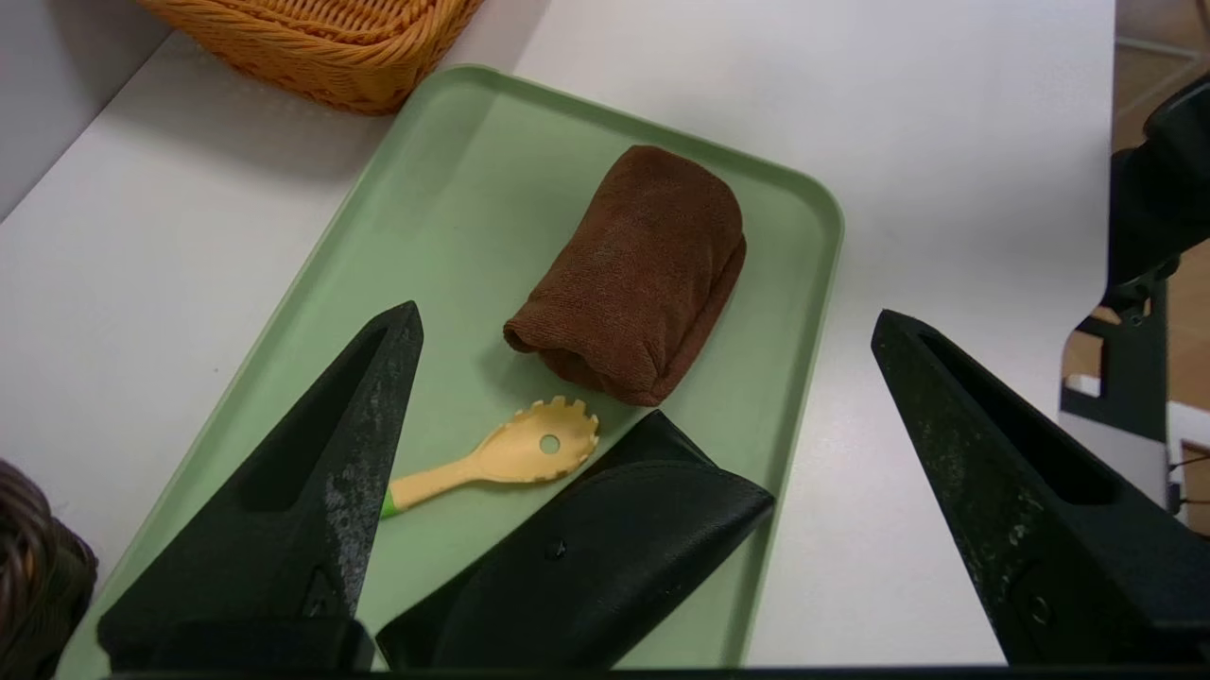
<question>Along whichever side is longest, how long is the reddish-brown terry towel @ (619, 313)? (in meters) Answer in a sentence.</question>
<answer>The estimated length of the reddish-brown terry towel @ (619, 313) is 0.124 m.</answer>
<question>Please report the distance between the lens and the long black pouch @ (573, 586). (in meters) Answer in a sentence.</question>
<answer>The camera sees the long black pouch @ (573, 586) at a depth of 0.246 m.</answer>
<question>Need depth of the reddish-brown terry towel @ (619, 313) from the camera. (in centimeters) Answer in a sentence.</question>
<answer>Along the camera's viewing axis, the reddish-brown terry towel @ (619, 313) is 26.4 cm out.</answer>
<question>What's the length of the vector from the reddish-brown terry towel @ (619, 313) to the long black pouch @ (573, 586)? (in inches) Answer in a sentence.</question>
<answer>Measured point to point, the reddish-brown terry towel @ (619, 313) and the long black pouch @ (573, 586) are 4.5 in apart.</answer>
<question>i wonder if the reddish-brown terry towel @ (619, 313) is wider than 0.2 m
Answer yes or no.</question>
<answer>No.</answer>
